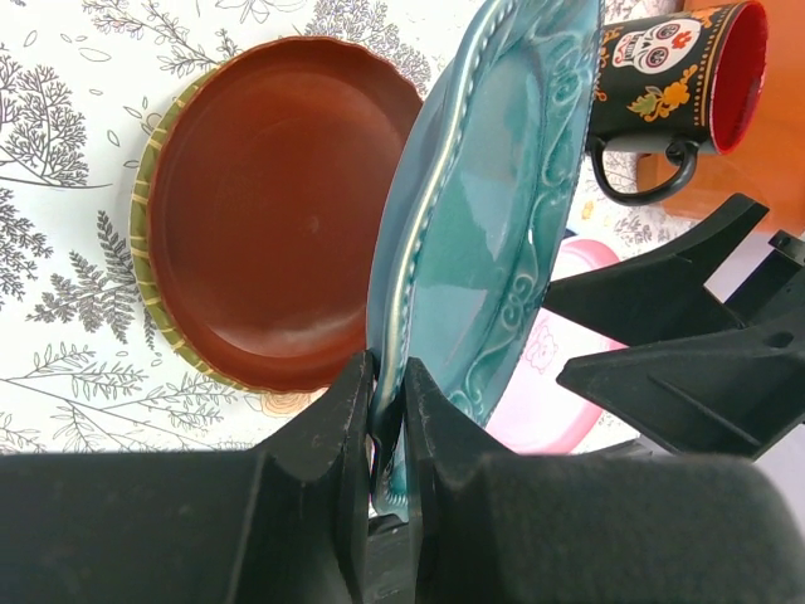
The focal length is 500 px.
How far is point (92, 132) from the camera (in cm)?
20.2
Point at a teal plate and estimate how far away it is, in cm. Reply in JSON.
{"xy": [487, 170], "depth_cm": 20.5}
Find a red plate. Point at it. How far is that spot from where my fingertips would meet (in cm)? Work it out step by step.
Where the fingertips would meet: pixel (388, 366), depth: about 14.9 cm
Red plate: pixel (281, 154), depth: about 23.7 cm
Forward = object depth - fingertip depth = 23.7 - 14.9 = 8.8 cm
Right of the fingertips: about -5.2 cm
Down from the fingertips: about -9.1 cm
Straight-line distance = sqrt(forward^2 + right^2 + down^2) = sqrt(8.8^2 + (-5.2)^2 + (-9.1)^2) = 13.7 cm
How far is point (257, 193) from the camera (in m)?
0.23
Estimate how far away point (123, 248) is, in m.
0.22
